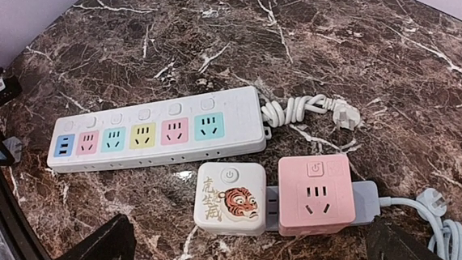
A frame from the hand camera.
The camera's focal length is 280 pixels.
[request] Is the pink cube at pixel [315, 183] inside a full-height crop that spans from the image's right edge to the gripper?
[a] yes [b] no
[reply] [a]
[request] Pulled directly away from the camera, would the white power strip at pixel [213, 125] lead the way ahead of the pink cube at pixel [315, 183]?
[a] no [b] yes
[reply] [b]
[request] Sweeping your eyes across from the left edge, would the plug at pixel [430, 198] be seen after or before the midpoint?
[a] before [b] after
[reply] [b]
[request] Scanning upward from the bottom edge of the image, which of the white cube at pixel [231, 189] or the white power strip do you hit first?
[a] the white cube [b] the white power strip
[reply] [a]
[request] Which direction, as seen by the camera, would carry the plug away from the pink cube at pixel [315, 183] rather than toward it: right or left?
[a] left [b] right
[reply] [b]
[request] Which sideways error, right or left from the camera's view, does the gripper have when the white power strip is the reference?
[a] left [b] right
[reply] [b]
